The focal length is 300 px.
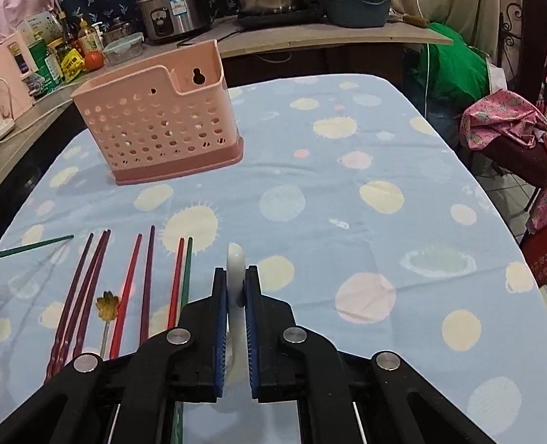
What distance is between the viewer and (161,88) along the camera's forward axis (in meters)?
0.283

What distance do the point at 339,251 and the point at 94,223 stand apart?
290 millimetres

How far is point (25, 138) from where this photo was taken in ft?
1.459

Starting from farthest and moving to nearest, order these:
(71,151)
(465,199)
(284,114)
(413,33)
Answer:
(413,33), (71,151), (284,114), (465,199)

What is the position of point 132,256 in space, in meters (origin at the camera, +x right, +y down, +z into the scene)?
(-0.142, 0.037, 0.281)

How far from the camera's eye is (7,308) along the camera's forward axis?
245 millimetres

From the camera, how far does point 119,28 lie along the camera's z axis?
901 mm

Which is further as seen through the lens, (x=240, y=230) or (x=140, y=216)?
(x=140, y=216)

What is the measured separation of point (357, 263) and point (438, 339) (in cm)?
9.5

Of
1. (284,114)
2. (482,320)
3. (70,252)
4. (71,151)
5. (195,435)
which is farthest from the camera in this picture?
(71,151)

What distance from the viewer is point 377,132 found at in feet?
1.222

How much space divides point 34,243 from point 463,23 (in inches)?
64.32

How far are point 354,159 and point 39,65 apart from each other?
3.227 feet

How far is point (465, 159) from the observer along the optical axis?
39.63 inches

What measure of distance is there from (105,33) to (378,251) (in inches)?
50.95

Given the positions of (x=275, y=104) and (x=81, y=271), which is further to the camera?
(x=275, y=104)

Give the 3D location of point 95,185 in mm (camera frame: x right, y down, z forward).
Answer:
(-263, -53, 388)

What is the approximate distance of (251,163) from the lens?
0.358 m

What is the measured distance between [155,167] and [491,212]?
1.323ft

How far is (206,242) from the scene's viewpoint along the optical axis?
0.285 m

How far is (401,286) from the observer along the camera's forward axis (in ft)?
0.734

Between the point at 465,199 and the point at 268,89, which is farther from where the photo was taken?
the point at 268,89

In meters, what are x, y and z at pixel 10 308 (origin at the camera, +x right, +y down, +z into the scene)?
(-0.308, 0.112, 0.245)
